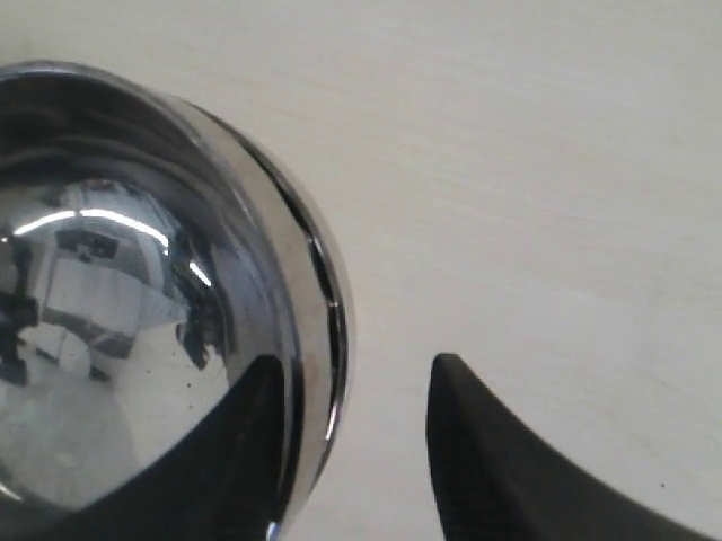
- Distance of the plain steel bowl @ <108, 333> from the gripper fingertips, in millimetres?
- Roughly 81 mm.
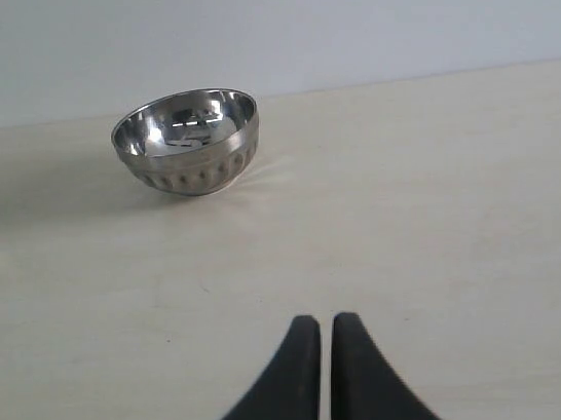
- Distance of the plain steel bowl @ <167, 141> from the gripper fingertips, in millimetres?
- Roughly 428 mm.
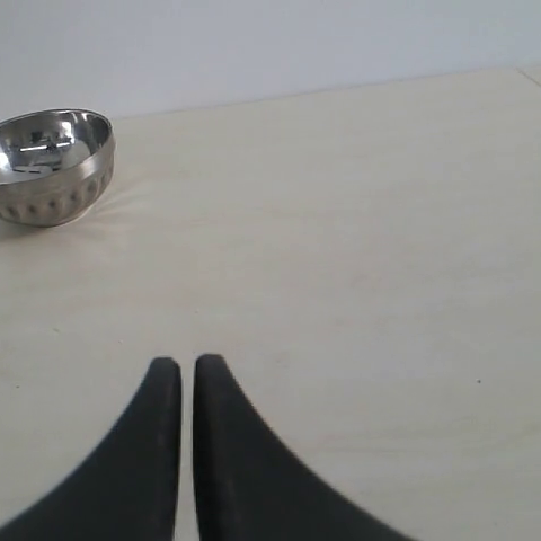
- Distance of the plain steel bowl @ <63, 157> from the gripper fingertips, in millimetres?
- Roughly 424 mm.
